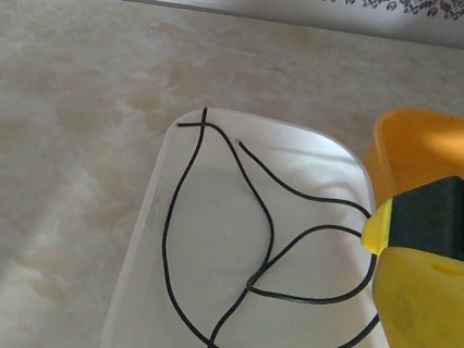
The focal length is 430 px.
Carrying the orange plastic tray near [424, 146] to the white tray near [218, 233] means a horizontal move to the left in the frame.
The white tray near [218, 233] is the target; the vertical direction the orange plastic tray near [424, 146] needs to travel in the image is down.
